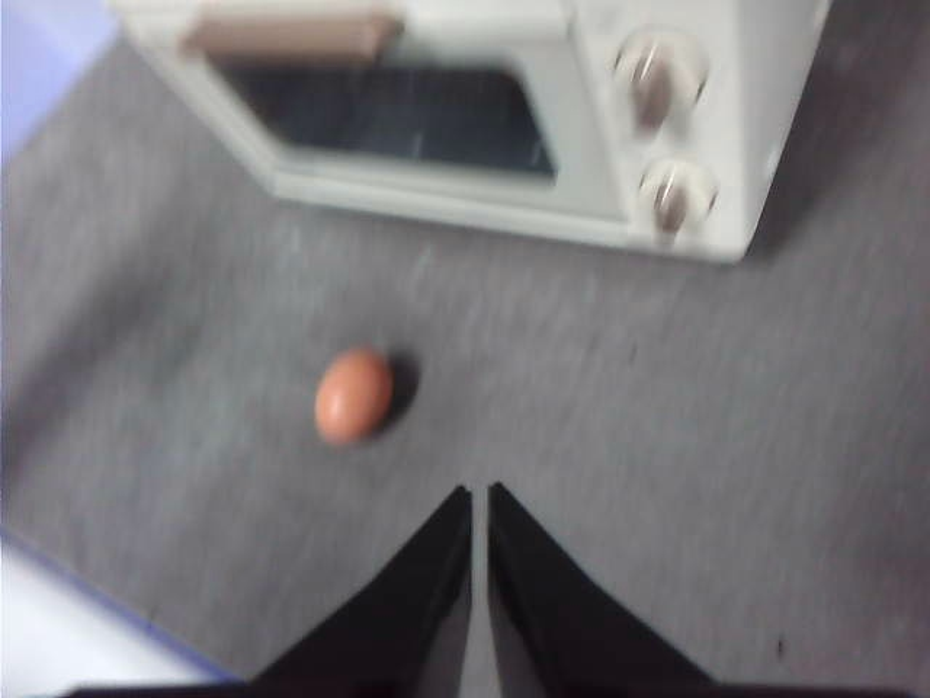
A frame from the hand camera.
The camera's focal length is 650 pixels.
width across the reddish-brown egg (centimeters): 4
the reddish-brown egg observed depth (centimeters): 38
